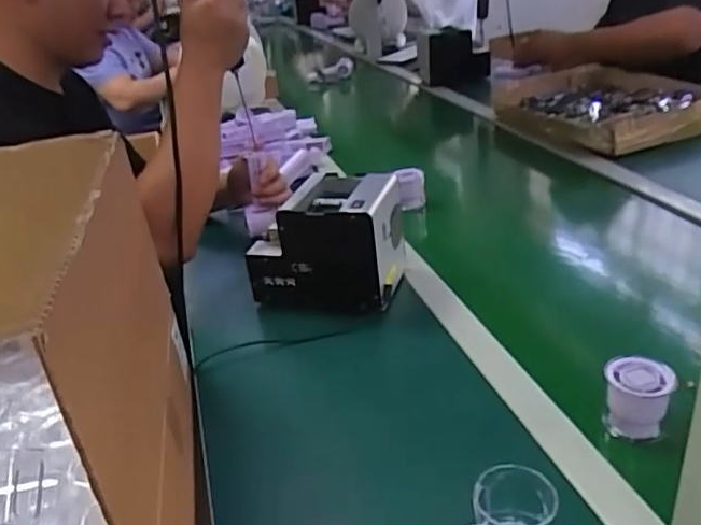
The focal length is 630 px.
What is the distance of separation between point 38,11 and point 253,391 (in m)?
0.608

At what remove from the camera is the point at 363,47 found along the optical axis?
8.618 feet

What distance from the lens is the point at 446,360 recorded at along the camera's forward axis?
2.342 feet

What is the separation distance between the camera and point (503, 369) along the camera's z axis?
2.184 ft

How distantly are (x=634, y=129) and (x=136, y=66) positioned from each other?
1916 mm

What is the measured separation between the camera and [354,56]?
105.61 inches

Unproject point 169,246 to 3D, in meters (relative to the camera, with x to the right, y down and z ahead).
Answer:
(-0.244, -0.021, 0.839)

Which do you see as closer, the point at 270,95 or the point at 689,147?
the point at 689,147

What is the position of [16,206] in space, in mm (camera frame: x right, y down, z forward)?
(-334, -56, 618)

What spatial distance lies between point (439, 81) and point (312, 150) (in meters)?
0.625

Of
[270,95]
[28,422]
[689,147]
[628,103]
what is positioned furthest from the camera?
[270,95]

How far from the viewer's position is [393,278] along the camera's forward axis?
82.5 cm

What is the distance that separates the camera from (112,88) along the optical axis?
2135 mm

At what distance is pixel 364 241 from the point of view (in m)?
0.759

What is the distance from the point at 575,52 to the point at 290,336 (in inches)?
45.76

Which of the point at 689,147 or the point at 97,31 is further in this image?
the point at 689,147

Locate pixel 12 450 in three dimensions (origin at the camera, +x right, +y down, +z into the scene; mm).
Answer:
(-291, 161, 535)

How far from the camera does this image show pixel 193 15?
818 mm

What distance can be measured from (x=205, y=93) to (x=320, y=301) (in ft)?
1.497

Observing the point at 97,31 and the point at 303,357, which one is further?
the point at 97,31

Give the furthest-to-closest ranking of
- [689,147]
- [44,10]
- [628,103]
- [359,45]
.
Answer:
[359,45]
[628,103]
[689,147]
[44,10]

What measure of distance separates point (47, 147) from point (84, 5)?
377mm

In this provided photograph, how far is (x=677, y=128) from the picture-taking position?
116.1 cm
